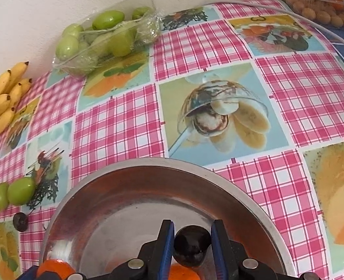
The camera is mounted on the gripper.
the small dark plum at (189, 245) camera distance (centimeters): 10.9
point (75, 141) camera distance (centimeters): 24.5
point (187, 173) camera distance (centimeters): 14.7
